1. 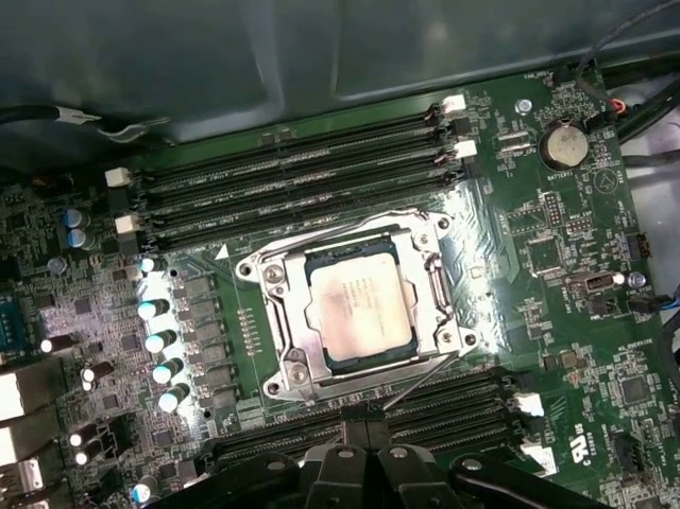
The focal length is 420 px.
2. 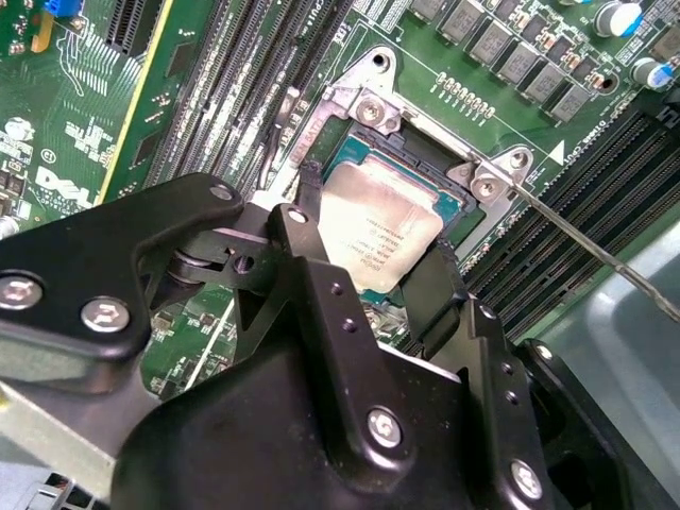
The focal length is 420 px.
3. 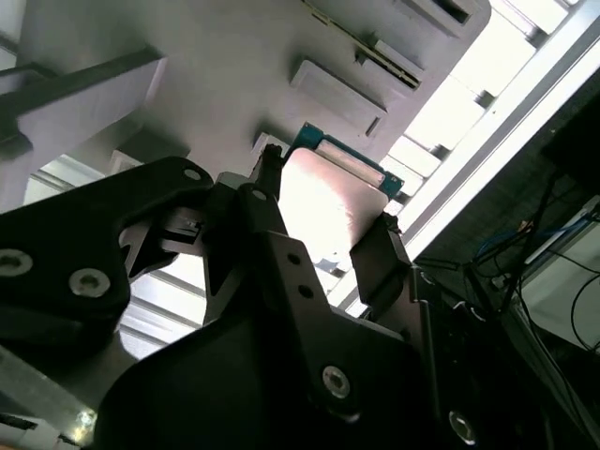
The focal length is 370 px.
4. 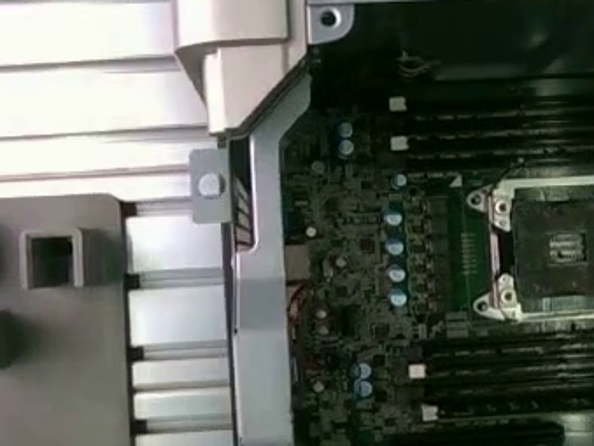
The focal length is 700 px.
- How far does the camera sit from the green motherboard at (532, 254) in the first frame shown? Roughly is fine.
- about 202 mm
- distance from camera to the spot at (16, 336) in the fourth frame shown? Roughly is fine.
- about 374 mm
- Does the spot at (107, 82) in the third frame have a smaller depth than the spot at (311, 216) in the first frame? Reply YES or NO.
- YES
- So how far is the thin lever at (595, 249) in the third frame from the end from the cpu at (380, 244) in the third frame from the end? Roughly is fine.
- about 65 mm
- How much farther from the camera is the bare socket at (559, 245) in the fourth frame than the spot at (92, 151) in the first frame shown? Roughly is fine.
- 184 mm
